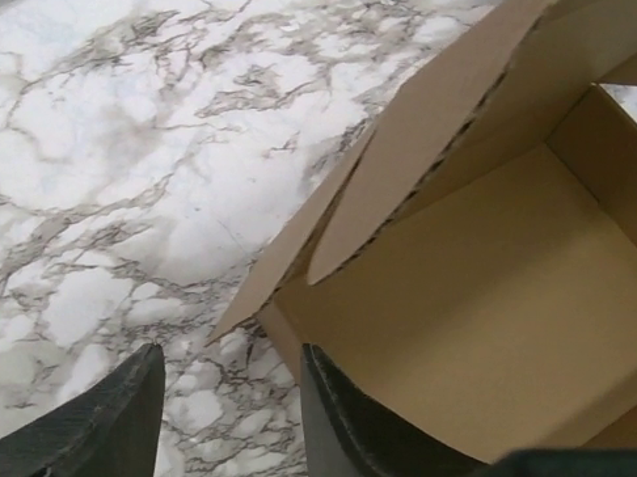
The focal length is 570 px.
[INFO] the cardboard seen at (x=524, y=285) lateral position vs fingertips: 18 cm right.
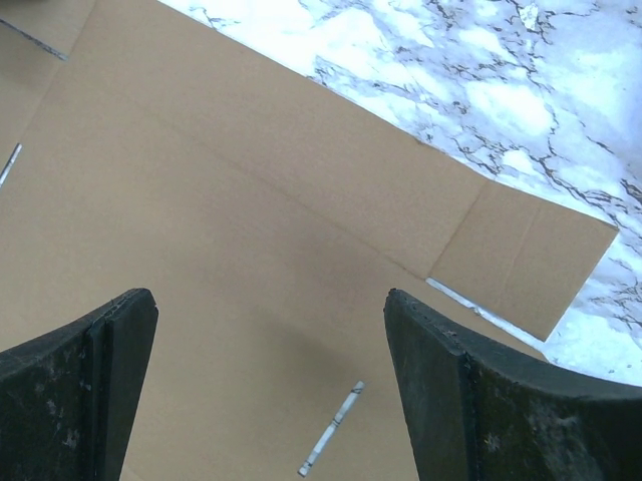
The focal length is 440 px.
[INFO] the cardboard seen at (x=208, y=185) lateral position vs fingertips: 4 cm left.
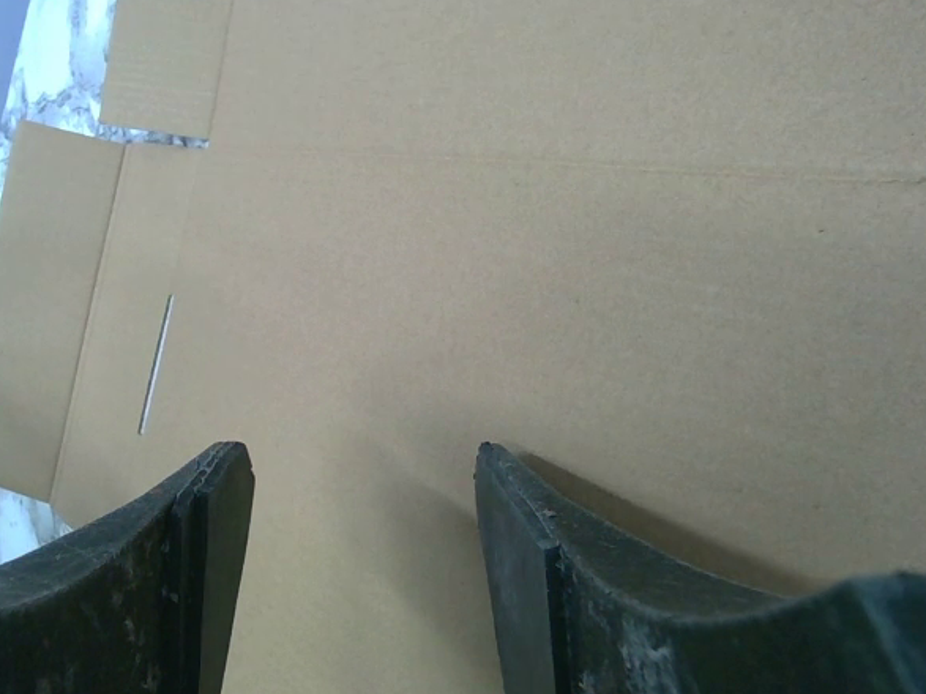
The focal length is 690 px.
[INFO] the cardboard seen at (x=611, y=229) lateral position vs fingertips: 5 cm right.
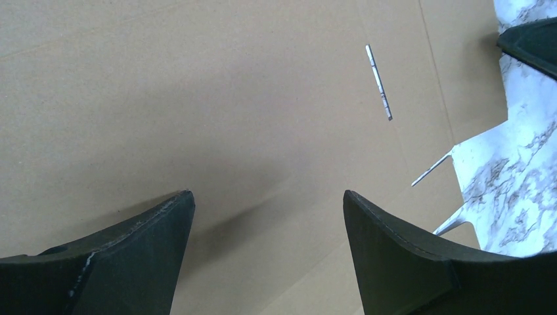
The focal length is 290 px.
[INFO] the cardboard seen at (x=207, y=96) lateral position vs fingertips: 3 cm left.
